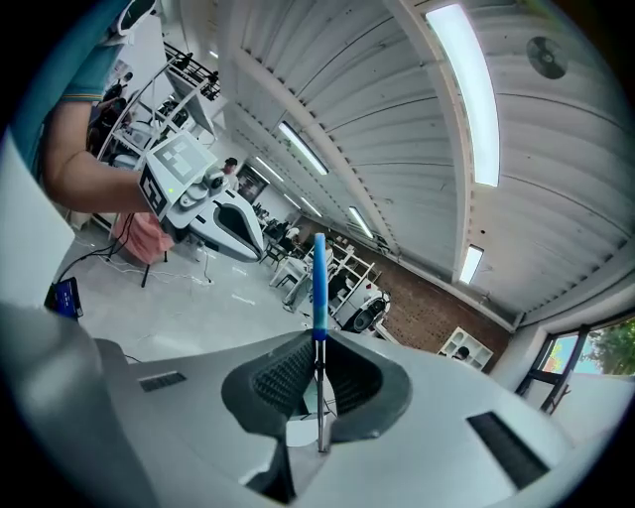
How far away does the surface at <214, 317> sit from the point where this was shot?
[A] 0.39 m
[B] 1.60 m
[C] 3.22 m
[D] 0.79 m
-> [B] 1.60 m
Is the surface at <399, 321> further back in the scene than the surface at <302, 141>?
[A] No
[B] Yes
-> [B] Yes
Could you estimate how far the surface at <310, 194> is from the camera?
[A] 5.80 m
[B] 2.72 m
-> [A] 5.80 m
